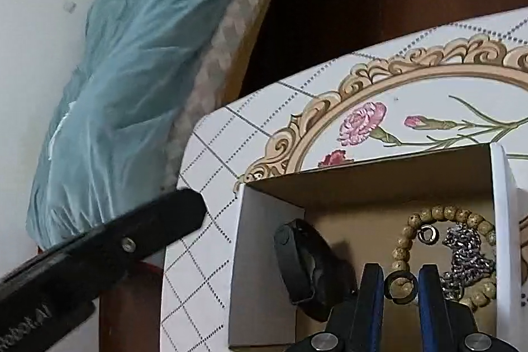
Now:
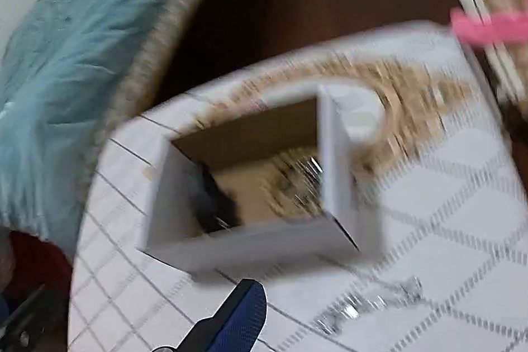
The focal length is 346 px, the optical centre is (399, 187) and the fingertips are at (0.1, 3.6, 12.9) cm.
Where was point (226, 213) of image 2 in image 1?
[338, 286]
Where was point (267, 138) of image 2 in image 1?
[403, 186]
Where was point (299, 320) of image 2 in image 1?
out of view
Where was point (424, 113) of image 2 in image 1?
out of view
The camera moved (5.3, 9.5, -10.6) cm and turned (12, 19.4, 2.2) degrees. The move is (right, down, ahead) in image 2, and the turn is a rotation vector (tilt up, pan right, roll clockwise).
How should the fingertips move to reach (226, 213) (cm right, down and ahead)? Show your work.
In image 1: (338, 286)
Lens distortion: noticeable, but triangulation still works here
Without the rotation = (338, 286) rotated by (-12, -19.4, -2.2) degrees = (197, 397)
Disparity in y = 397 − 213 = 184 px
Pixels from centre = 397 − 187 = 210 px
Depth = (focal length × move down − pixels from centre × move ahead) / disparity = (346 × 9.5 − 210 × (-10.6)) / 184 = (3287 − (-2226)) / 184 = 5513 / 184 = 30.0 cm
Right of the camera ≈ -16.6 cm
Down from the camera ≈ 2.5 cm
From the fingertips = (right, down, depth) − fingertips = (-16.6, 2.5, 30.0) − (0.1, 3.6, 12.9) = (-16.7, -1.1, 17.1) cm
Between the fingers? no
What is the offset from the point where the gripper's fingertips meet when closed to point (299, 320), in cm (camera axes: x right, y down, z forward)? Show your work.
In image 1: out of view, so can't triangulate
Depth by eye ≈ 25.4 cm
Right of the camera ≈ -8.1 cm
Down from the camera ≈ 10.7 cm
From the fingertips = (right, down, depth) − fingertips = (-8.1, 10.7, 25.4) − (0.1, 3.6, 12.9) = (-8.2, 7.1, 12.5) cm
Between the fingers? no
